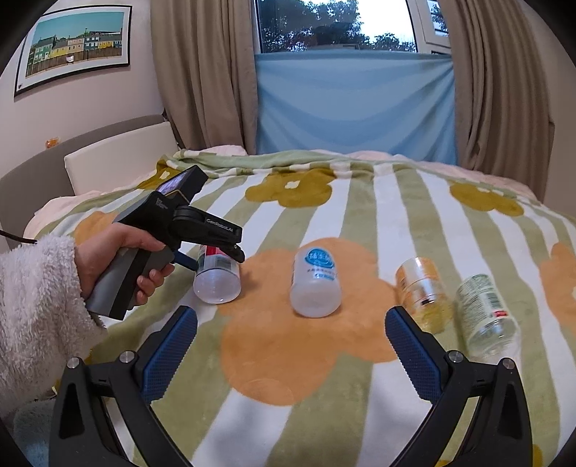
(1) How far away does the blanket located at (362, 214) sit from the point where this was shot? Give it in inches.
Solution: 17.7 inches
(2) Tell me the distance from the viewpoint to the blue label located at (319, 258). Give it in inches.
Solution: 10.6 inches
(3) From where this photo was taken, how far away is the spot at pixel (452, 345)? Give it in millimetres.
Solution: 177 millimetres
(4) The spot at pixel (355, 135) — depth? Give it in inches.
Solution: 40.3 inches
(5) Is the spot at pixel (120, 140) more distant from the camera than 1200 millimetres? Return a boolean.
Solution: false
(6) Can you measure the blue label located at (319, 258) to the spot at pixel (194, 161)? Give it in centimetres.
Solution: 75.8 centimetres
